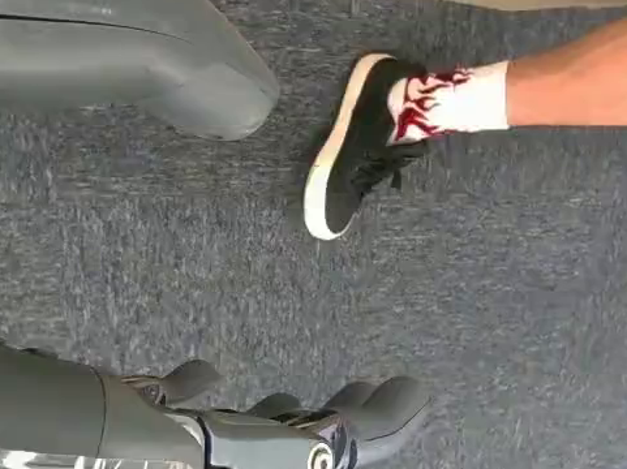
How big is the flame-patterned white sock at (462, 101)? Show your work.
Actual span ≈ 14.9 cm
Endpoints: (389, 111), (506, 95)
Span in pixels = √((506 - 389)² + (111 - 95)²) = 118 px
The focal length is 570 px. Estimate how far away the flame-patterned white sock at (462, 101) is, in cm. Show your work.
Distance = focal length · actual span / span in pixels = 570 · 14.9 / 118 = 72.0 cm
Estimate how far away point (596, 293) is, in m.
1.18
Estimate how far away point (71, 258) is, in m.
0.78
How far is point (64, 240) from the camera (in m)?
0.77
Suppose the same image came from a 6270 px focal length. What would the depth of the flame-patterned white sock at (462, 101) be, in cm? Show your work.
Distance = focal length · actual span / span in pixels = 6270 · 14.9 / 118 = 791.7 cm
